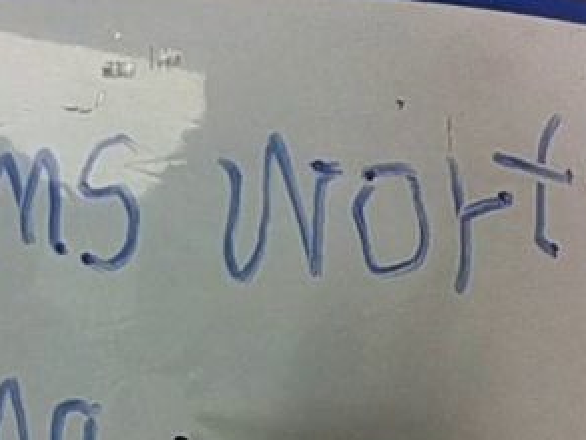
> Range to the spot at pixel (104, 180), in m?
0.137 metres
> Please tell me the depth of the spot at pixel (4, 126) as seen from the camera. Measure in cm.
13.4 centimetres
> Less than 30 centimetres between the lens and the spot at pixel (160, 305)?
yes
